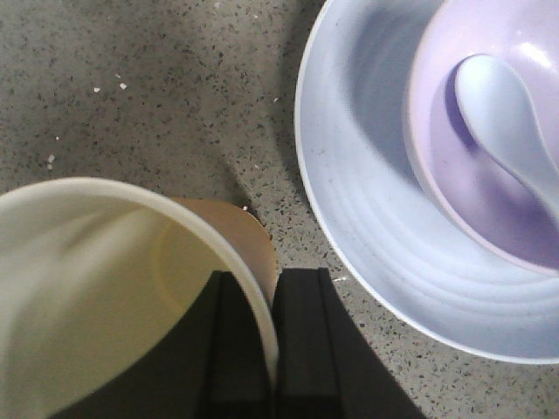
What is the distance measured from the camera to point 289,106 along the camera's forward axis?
0.774 ft

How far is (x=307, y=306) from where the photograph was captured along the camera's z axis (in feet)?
0.31

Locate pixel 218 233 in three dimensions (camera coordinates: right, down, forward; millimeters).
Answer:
(-10, 8, 87)

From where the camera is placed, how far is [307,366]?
74mm

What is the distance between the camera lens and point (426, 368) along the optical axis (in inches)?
9.22

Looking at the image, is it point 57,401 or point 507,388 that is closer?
point 57,401

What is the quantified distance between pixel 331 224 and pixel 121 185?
138 millimetres

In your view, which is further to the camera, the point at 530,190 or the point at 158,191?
the point at 158,191

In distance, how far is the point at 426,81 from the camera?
212 millimetres

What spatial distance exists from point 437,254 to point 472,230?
5.4 cm

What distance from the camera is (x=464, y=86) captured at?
224 millimetres

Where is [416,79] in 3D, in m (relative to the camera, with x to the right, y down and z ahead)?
(0.058, -0.044, 0.171)

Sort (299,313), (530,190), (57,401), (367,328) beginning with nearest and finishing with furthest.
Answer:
(299,313)
(57,401)
(530,190)
(367,328)

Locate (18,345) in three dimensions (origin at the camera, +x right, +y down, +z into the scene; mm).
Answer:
(-71, 43, 123)

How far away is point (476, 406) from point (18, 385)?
223mm

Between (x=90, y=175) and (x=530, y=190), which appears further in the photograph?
(x=90, y=175)

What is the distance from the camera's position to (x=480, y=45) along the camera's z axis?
0.23m

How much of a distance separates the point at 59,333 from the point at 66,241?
2.9 cm

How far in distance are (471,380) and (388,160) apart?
127 millimetres

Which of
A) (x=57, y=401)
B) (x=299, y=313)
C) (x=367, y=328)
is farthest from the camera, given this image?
(x=367, y=328)

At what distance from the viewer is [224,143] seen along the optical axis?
23.5 centimetres

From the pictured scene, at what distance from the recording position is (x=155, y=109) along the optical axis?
237mm

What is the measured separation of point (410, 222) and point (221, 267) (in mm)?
104
